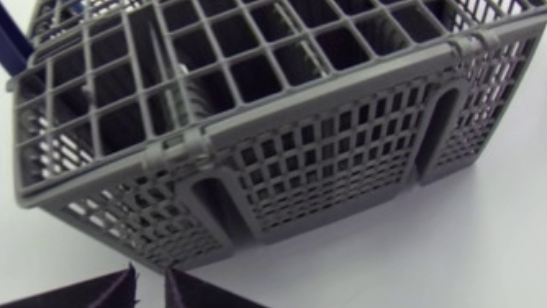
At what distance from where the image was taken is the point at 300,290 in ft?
0.63

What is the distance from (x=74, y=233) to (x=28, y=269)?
0.05 m

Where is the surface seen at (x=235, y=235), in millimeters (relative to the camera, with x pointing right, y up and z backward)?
(-22, -47, -213)

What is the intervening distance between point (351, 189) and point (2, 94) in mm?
362

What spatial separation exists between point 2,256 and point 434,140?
0.994ft

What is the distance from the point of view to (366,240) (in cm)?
20.1

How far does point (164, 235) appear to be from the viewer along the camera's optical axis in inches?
6.38

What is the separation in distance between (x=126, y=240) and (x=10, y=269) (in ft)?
0.47

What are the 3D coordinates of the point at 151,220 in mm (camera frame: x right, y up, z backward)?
(-51, -28, -148)

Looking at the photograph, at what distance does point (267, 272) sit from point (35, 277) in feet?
0.54

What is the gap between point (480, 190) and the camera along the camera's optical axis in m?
0.20

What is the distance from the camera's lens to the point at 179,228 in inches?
6.30

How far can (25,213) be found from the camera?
23.8 cm

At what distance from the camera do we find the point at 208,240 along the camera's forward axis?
0.587 feet

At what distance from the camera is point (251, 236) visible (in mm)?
211

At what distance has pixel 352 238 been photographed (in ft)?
0.66

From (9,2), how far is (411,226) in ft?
1.97

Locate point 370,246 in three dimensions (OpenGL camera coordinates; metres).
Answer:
(0.056, -0.049, -0.199)

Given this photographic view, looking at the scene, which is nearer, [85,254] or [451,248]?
[451,248]
